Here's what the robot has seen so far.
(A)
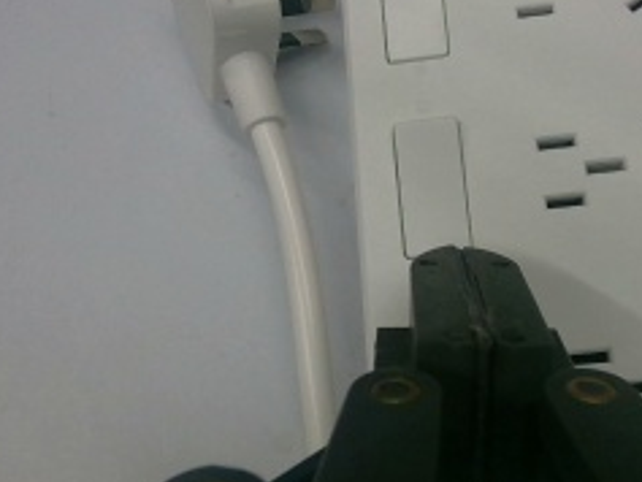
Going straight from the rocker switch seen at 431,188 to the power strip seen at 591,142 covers 34 mm.
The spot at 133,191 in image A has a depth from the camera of 166 mm.
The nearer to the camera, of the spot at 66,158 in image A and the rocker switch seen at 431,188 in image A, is the rocker switch seen at 431,188 in image A.
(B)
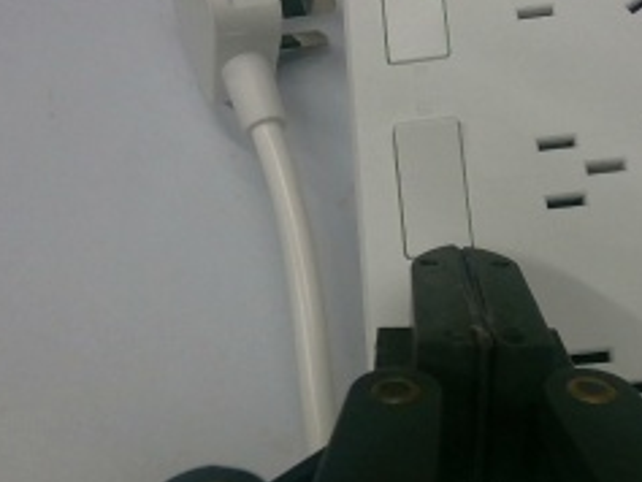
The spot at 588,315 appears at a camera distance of 106 mm.
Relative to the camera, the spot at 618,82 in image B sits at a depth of 116 mm.
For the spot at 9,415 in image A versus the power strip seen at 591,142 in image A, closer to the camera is the power strip seen at 591,142 in image A.
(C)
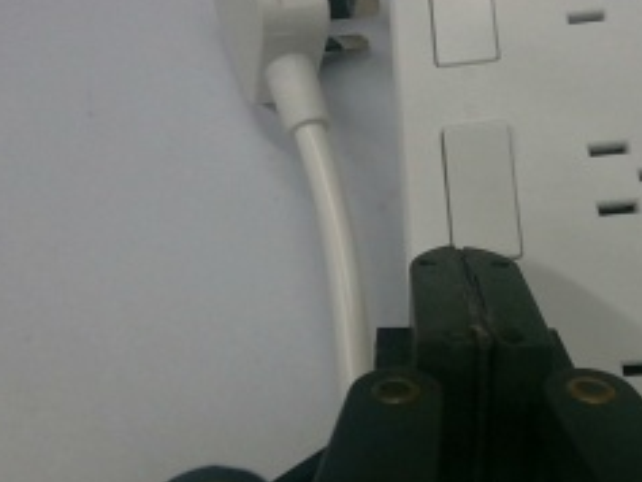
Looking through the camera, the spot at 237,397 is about 144 mm away.
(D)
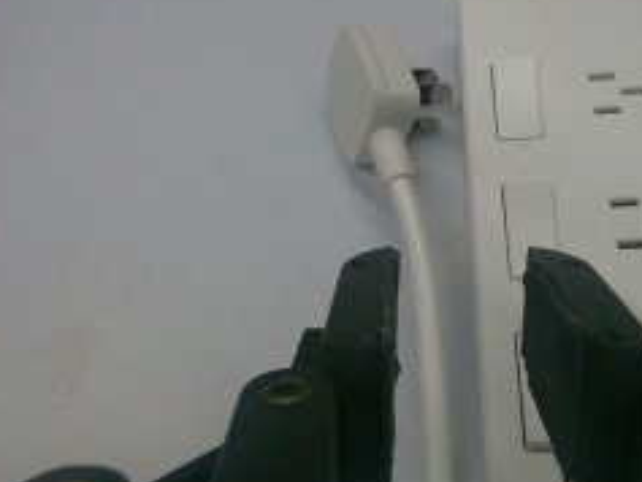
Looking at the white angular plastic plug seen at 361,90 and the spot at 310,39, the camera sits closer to the white angular plastic plug seen at 361,90.
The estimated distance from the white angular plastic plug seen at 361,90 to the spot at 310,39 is 65 mm.
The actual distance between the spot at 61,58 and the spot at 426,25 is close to 151 mm.
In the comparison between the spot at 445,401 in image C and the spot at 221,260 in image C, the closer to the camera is the spot at 445,401 in image C.
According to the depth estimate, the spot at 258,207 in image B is 157 mm from the camera.
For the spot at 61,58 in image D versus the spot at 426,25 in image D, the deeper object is the spot at 61,58 in image D.
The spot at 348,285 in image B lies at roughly 146 mm from the camera.
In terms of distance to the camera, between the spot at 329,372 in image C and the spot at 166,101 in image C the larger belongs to the spot at 166,101 in image C.
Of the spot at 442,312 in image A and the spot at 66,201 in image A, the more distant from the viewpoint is the spot at 66,201 in image A.
